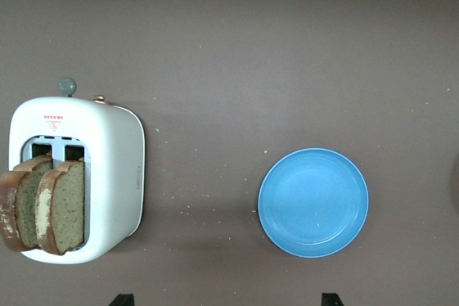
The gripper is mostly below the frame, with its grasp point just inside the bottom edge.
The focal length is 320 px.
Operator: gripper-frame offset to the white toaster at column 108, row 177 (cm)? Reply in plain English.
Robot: It's 17.6 cm to the left, 4.3 cm up and 25.7 cm forward.
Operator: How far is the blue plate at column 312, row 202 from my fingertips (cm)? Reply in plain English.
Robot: 43.5 cm away.
